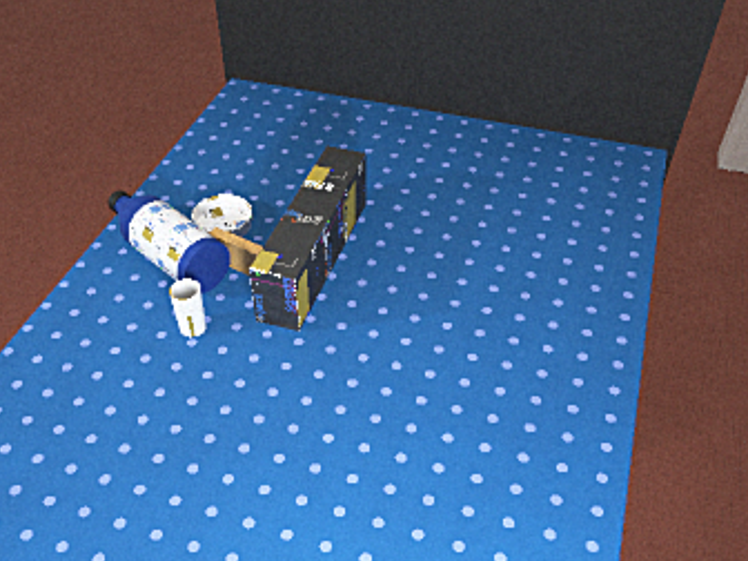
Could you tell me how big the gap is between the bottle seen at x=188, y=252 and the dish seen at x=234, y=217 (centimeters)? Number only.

1.9

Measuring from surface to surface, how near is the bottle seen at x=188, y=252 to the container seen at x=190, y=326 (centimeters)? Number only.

2.4

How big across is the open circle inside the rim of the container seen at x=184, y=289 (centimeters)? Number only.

3.1

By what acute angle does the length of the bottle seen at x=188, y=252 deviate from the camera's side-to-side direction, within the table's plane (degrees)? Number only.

44

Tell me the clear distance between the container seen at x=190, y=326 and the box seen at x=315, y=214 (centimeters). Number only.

5.7

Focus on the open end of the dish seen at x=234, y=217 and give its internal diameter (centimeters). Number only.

7.6

